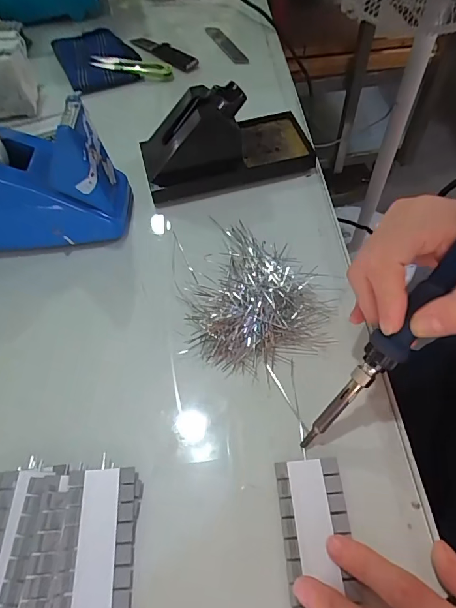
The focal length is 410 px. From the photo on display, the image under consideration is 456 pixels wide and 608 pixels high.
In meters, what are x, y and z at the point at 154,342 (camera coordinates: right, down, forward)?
(-0.055, 0.029, 0.304)

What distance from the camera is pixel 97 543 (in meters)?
0.234

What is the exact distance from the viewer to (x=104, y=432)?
0.274 m

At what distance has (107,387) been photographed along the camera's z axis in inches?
11.39

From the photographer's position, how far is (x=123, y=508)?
246 millimetres

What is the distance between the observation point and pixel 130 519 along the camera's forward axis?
24.4 centimetres

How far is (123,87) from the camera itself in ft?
1.600

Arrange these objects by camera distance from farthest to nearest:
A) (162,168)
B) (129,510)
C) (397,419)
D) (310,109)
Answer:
(310,109)
(162,168)
(397,419)
(129,510)

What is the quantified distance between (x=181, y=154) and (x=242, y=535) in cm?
30.2

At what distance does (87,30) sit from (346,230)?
0.969 m

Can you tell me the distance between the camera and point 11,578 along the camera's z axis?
221mm

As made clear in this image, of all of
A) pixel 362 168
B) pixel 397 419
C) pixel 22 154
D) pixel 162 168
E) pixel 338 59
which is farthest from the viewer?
pixel 362 168

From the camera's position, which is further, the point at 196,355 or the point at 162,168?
the point at 162,168

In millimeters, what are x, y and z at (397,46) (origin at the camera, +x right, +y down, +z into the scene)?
(463, -702, 1118)

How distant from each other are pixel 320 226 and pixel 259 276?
0.082 metres

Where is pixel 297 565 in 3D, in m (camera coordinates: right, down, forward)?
(0.039, 0.146, 0.229)

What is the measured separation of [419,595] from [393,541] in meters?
0.036

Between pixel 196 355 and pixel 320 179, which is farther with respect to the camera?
pixel 320 179

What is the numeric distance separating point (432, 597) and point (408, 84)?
935 millimetres

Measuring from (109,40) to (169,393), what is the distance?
18.76 inches

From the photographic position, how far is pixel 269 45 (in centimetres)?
52.2

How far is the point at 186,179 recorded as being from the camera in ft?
1.239
